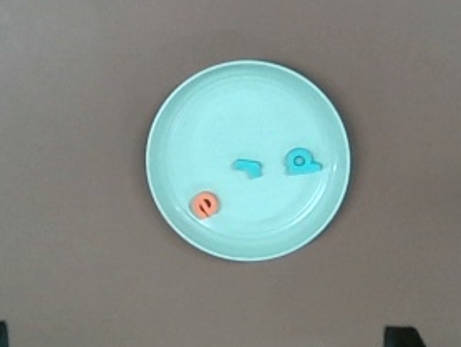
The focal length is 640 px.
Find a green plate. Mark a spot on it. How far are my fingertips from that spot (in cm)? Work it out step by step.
Where the fingertips would meet: at (202, 341), depth ~ 16.4 cm
Green plate: at (246, 133), depth ~ 64.3 cm
Forward = object depth - fingertip depth = 64.3 - 16.4 = 47.9 cm
Right of the fingertips ~ 1.3 cm
Down from the fingertips ~ -3.3 cm
Total distance = sqrt(forward**2 + right**2 + down**2) = sqrt(47.9**2 + 1.3**2 + (-3.3)**2) = 48.0 cm
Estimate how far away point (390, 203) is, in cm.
64.9
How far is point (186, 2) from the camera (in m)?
0.632
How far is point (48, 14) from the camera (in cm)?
63.8
